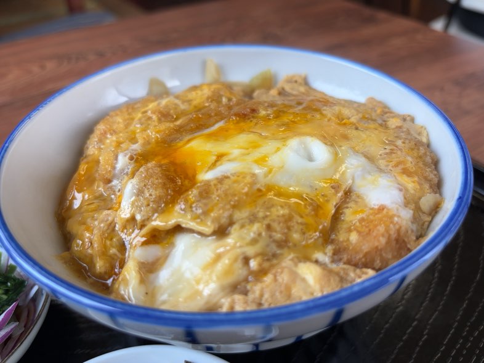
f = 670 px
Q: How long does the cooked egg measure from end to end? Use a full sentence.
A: At full length, the cooked egg measures close to 0.140 meters.
